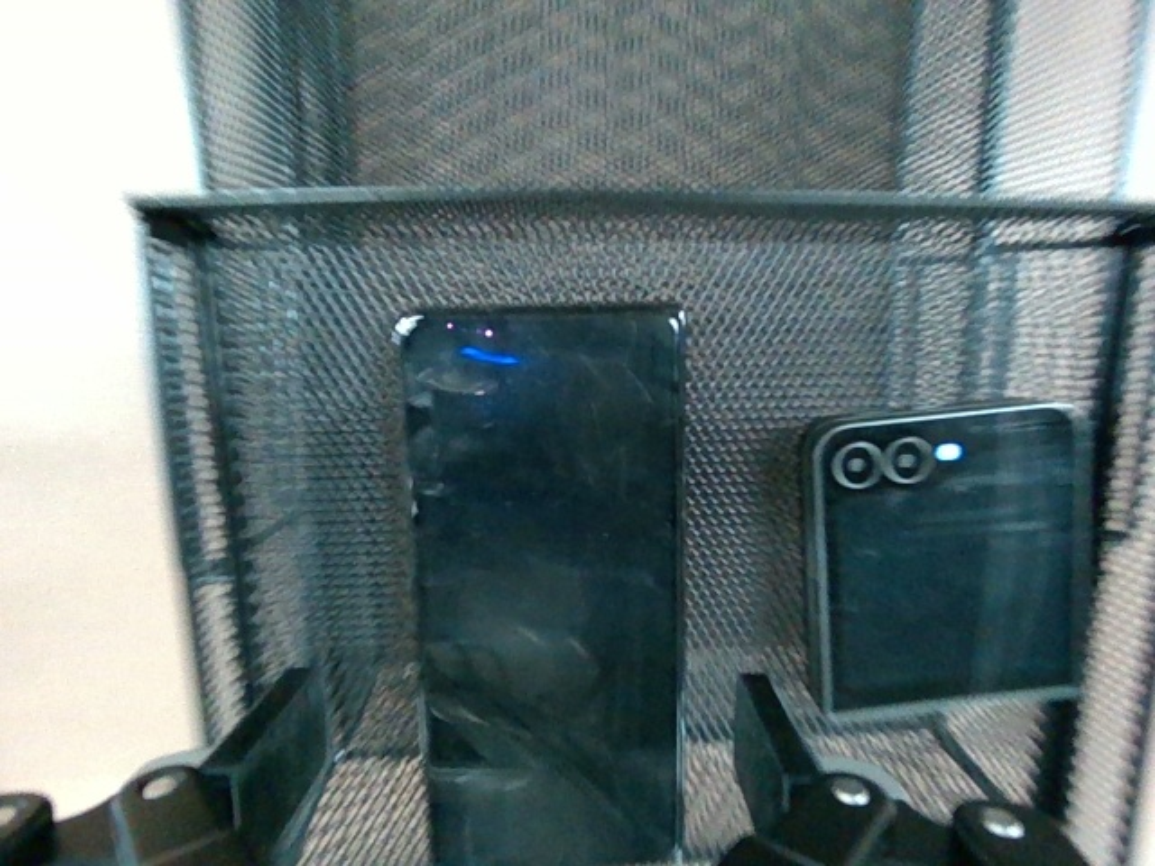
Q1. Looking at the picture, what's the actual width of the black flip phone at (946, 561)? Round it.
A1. 3 inches

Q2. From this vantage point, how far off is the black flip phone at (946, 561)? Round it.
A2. 7 inches

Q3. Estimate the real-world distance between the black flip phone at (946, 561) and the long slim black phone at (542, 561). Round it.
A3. 4 inches

